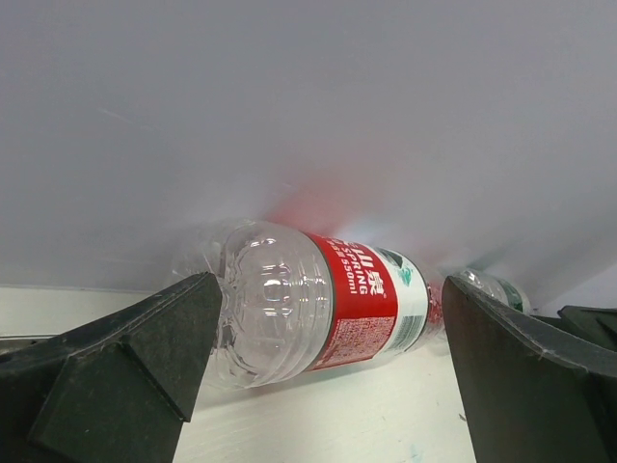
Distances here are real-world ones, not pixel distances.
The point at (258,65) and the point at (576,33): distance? 14.5cm
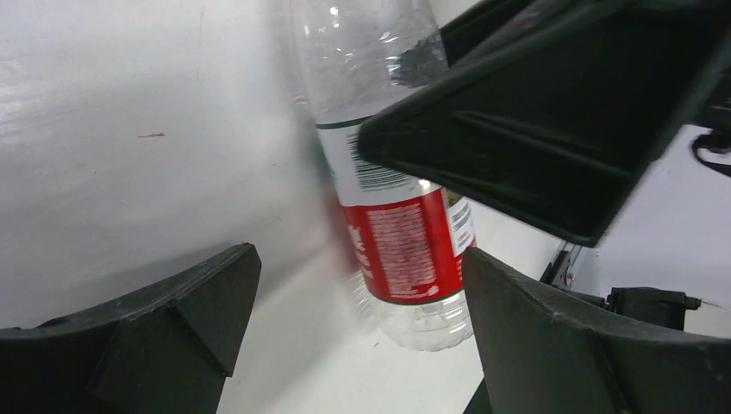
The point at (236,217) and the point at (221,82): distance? 5.5cm
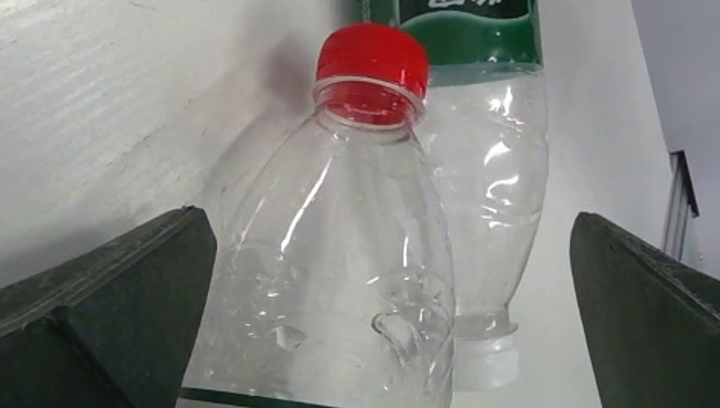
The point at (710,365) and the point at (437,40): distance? 14.5cm
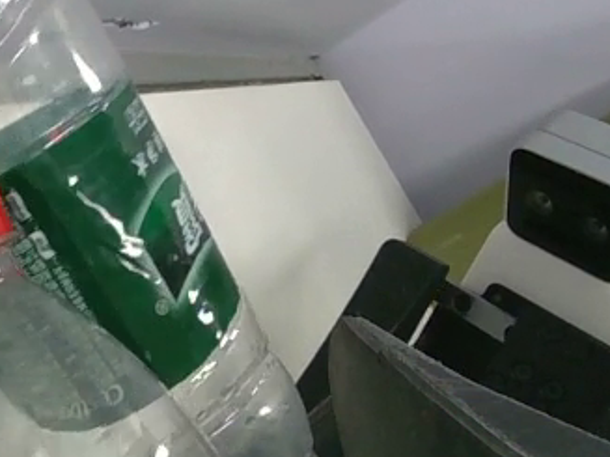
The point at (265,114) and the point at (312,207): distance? 7.1cm
